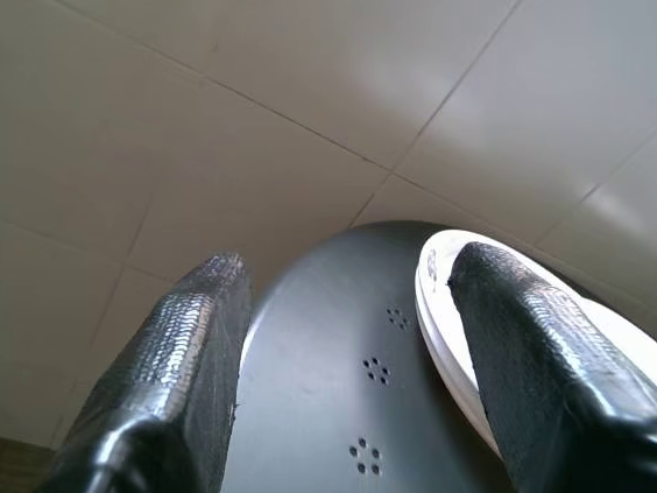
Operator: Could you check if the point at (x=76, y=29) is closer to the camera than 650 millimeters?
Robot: Yep
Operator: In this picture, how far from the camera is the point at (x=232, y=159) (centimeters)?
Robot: 45.8 centimeters
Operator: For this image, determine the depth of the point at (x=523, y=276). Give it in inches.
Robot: 3.2 inches
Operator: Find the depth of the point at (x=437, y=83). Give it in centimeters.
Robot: 42.7 centimeters
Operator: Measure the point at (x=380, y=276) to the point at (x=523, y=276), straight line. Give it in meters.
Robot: 0.249 meters
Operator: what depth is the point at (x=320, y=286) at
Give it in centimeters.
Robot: 28.6 centimeters
